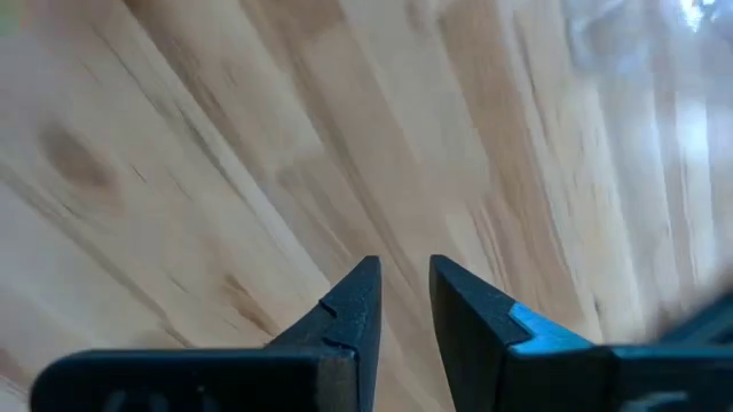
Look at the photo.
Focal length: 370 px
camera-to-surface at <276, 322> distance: 0.244 m
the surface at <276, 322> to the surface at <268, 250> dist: 0.054 m
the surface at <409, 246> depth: 0.253 m
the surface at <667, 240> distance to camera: 0.330 m
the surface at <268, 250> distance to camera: 0.225 m
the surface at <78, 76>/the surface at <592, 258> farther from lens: The surface at <592, 258>
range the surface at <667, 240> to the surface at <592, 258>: 0.083 m
